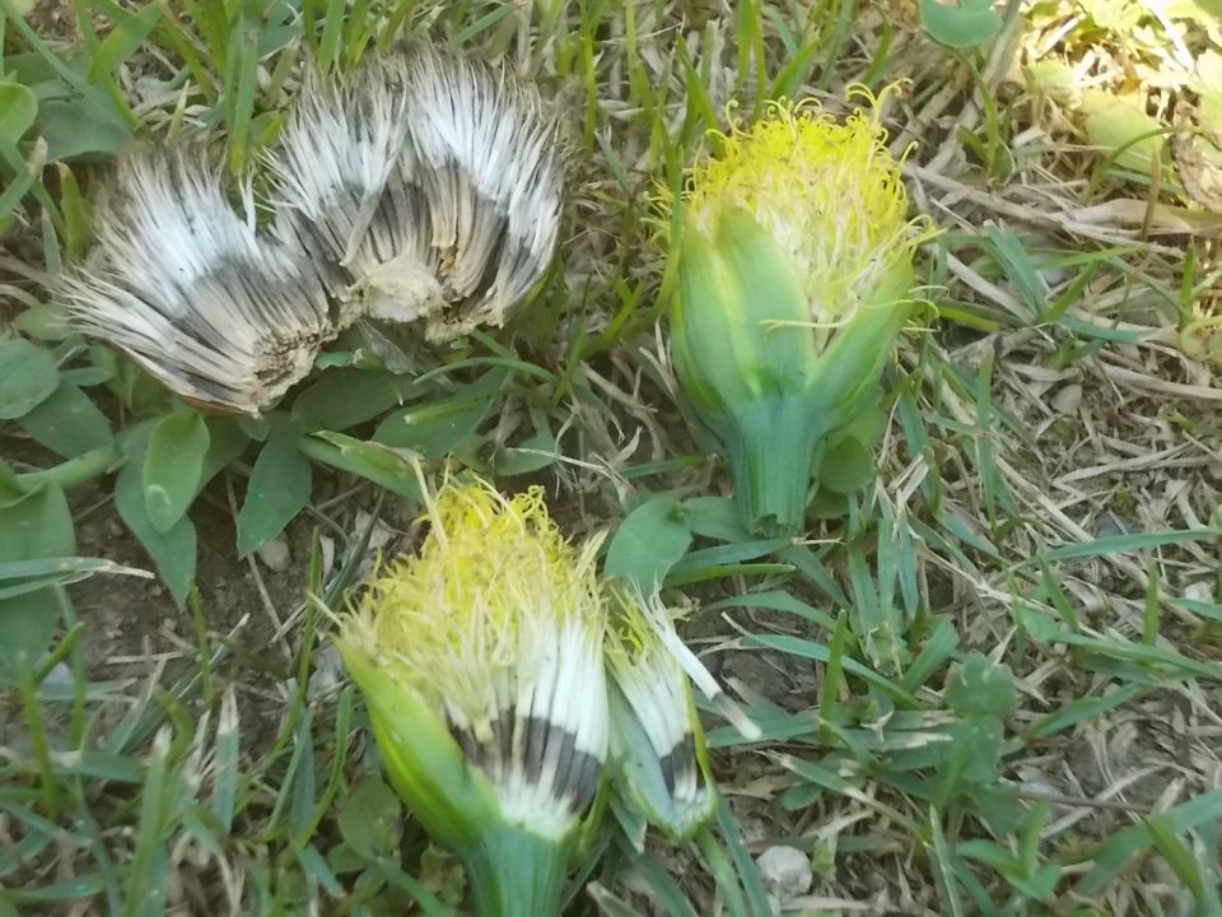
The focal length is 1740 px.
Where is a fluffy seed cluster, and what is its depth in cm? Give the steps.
Location: (336, 232)
Endpoints: (77, 327), (558, 140)
Span in pixels = sqrt((558 - 77)**2 + (327 - 140)**2) = 516 px
Physical span ~ 4.8 cm
Distance from the camera = focal length * physical span / span in pixels = 1740 * 4.8 / 516 = 16.2 cm
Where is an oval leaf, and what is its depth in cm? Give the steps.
Location: (144, 530)
Endpoints: (127, 442), (186, 600)
Span in pixels = sqrt((186 - 127)**2 + (600 - 442)**2) = 169 px
Physical span ~ 1.5 cm
Distance from the camera = focal length * physical span / span in pixels = 1740 * 1.5 / 169 = 15.4 cm
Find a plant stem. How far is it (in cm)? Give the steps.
Location: (773, 461)
Endpoints: (770, 536), (774, 395)
Span in pixels = sqrt((774 - 770)**2 + (536 - 395)**2) = 141 px
Physical span ~ 1.3 cm
Distance from the camera = focal length * physical span / span in pixels = 1740 * 1.3 / 141 = 16.0 cm
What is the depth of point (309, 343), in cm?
16.2
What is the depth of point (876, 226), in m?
0.17
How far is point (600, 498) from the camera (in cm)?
17.1
